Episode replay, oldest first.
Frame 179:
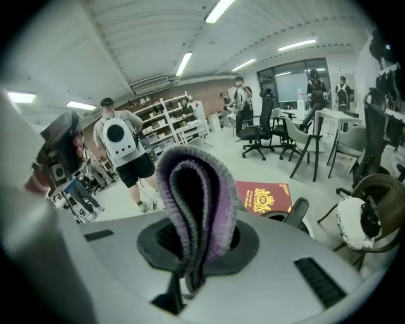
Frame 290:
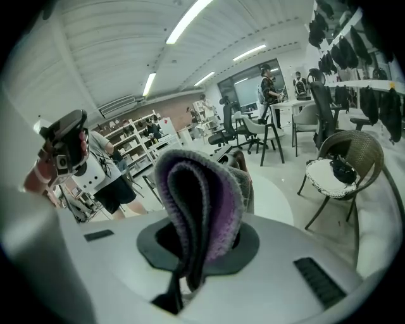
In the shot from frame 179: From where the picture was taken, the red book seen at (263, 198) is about 0.30m away.
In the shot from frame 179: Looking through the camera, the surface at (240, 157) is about 1.88m away.
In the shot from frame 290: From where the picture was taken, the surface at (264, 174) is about 1.18m away.
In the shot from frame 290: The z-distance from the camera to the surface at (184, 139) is 4.62m.
